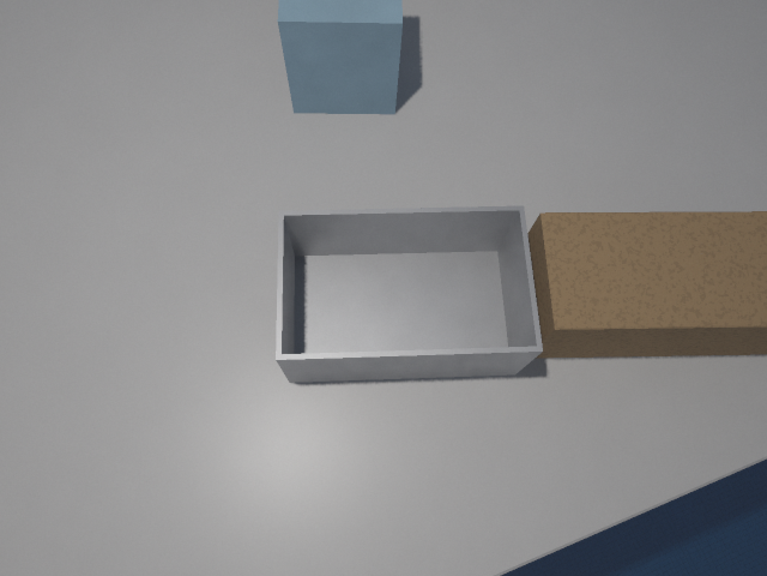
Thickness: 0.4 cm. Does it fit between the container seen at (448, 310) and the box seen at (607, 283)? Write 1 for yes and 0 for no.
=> 1
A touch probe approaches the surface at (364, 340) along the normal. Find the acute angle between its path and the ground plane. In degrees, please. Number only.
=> 90
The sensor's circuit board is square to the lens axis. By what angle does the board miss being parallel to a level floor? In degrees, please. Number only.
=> 20
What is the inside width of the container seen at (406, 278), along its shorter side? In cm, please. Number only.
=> 9.4
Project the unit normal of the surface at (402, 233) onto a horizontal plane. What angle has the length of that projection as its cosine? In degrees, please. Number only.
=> 0
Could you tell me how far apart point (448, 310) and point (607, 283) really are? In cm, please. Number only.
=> 11.9
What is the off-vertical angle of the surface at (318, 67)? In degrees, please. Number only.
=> 0
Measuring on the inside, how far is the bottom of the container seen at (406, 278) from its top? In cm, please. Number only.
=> 7.0
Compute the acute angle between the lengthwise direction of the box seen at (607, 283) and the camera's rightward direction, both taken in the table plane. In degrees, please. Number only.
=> 1
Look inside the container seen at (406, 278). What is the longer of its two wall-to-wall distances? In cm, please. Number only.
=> 15.9
